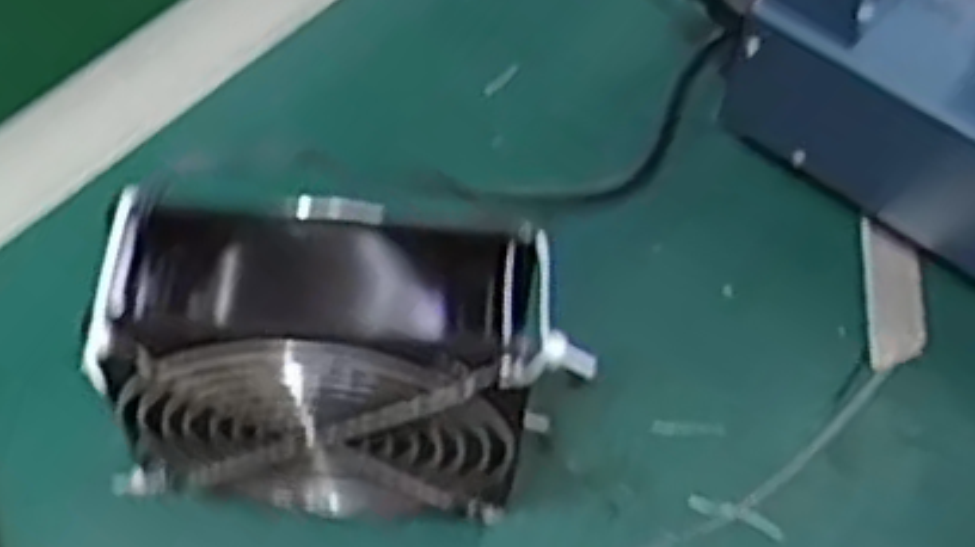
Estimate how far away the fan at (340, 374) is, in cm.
41.6
